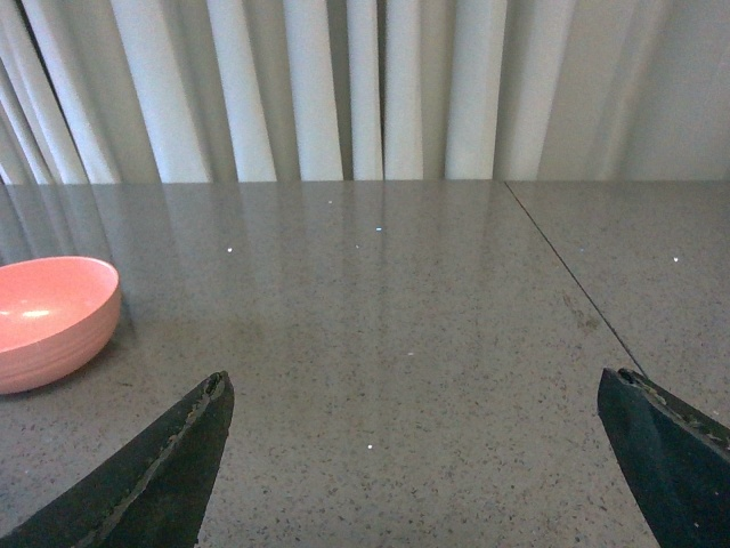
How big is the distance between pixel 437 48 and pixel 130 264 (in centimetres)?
49.9

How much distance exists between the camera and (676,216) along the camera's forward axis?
1.915ft

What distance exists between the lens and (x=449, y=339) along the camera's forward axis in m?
0.366

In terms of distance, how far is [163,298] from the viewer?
42.6 centimetres

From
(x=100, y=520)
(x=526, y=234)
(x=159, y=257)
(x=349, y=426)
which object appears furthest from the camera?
(x=526, y=234)

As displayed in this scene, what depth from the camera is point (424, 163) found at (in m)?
0.733

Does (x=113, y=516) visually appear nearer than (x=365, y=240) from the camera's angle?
Yes

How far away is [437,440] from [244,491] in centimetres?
11.6

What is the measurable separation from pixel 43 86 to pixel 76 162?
0.379 ft

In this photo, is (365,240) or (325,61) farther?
(325,61)

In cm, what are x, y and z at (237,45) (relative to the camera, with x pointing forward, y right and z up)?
(62.1, -17.6, 32.3)

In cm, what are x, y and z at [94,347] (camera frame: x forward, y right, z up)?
(32.0, -19.3, -4.8)

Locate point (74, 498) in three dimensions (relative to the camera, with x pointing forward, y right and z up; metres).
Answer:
(0.065, -0.042, -0.031)

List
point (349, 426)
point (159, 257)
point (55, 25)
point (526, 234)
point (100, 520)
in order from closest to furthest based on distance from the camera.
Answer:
point (100, 520) < point (349, 426) < point (159, 257) < point (526, 234) < point (55, 25)

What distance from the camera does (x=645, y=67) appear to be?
2.158 ft

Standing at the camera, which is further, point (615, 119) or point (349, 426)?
point (615, 119)

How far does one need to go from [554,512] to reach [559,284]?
248mm

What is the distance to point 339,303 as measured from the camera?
16.36 inches

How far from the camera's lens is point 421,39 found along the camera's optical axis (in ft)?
2.048

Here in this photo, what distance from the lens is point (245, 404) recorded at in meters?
0.306

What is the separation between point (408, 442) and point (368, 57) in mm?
531

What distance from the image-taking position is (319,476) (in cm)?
25.8

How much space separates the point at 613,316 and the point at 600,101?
44.4 cm
